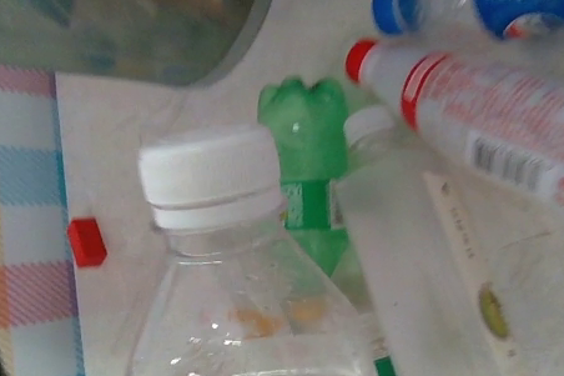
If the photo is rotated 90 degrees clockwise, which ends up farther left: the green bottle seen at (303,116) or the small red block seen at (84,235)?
the small red block
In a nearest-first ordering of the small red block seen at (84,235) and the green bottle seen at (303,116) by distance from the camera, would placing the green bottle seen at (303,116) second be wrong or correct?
wrong
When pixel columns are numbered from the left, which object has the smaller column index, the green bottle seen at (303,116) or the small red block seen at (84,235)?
the small red block
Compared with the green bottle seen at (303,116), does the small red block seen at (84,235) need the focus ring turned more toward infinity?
yes
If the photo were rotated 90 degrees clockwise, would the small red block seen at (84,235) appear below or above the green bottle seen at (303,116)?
above
